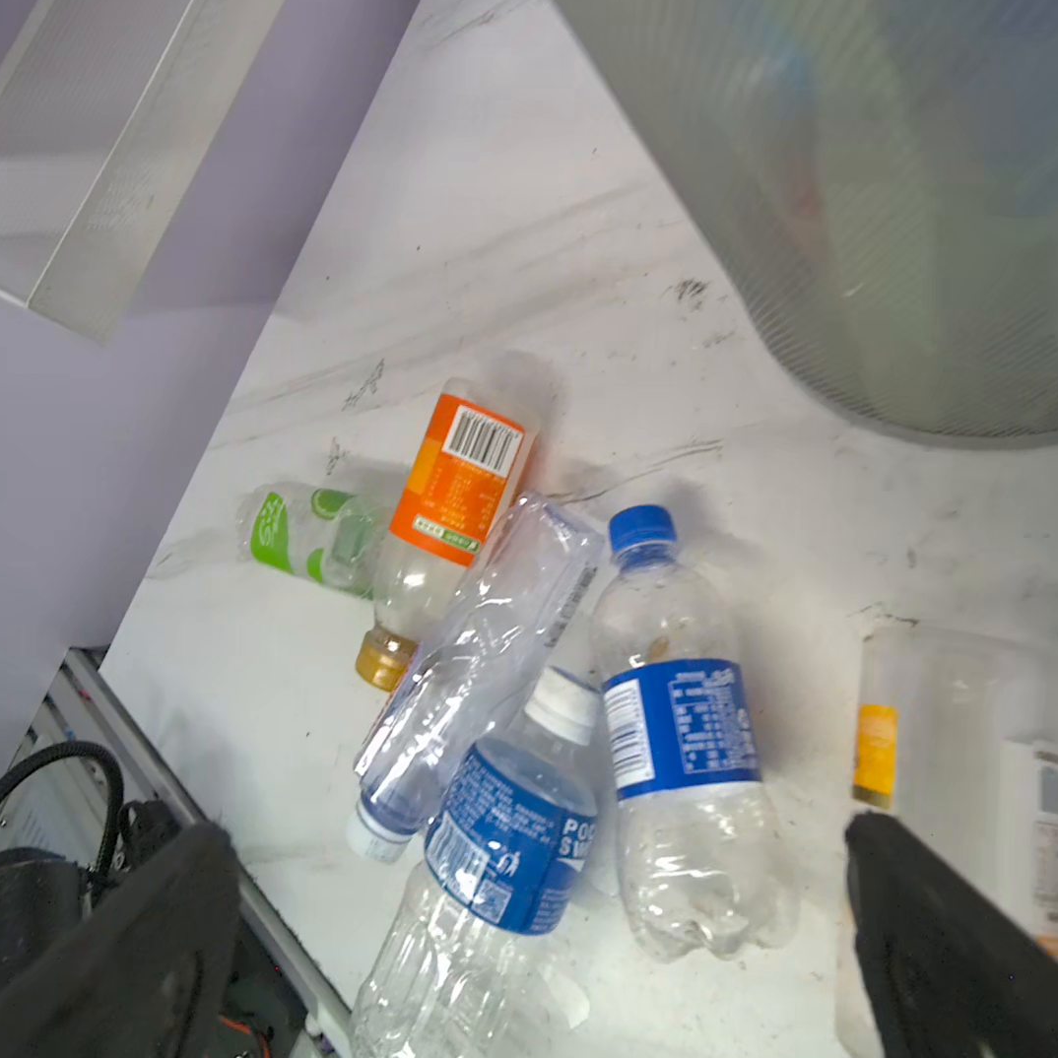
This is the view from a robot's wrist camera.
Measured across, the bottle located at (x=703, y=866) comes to 0.05 m.
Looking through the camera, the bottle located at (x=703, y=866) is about 0.22 m away.
